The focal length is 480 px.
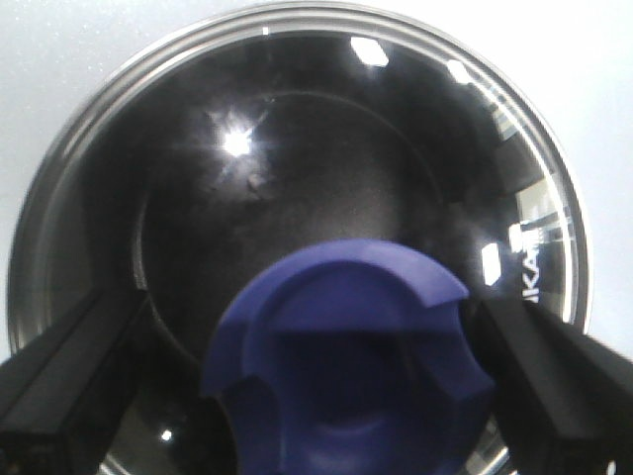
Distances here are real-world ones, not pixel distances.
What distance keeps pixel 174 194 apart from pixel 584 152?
198 millimetres

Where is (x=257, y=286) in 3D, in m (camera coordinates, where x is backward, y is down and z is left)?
(-0.096, 0.014, 0.012)

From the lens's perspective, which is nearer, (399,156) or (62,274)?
(62,274)

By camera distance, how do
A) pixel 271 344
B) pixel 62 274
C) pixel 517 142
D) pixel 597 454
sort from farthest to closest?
pixel 517 142 > pixel 62 274 > pixel 271 344 > pixel 597 454

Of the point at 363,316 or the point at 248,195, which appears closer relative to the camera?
the point at 363,316

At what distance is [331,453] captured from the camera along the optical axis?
0.096 meters

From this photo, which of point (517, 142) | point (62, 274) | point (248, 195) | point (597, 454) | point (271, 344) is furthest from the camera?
point (248, 195)

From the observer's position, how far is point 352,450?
9.7cm

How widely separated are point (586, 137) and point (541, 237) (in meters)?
0.084

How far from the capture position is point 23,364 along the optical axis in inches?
3.22

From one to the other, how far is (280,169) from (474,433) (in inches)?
5.61

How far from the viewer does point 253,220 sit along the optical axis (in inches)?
8.44

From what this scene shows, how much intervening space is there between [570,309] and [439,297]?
108mm

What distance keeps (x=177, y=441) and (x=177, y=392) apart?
18 millimetres

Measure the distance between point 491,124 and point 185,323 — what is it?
0.502ft

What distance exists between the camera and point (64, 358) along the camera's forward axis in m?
0.084

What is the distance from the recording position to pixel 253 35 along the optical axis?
164 millimetres

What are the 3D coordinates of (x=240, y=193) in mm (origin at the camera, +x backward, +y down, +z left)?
(-212, -10, 33)

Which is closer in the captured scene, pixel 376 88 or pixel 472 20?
pixel 376 88

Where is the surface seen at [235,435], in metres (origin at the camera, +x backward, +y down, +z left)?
(-0.097, 0.044, 0.016)

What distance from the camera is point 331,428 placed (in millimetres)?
98

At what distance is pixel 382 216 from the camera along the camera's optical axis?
0.223 m

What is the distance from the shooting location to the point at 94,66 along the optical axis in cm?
20.6
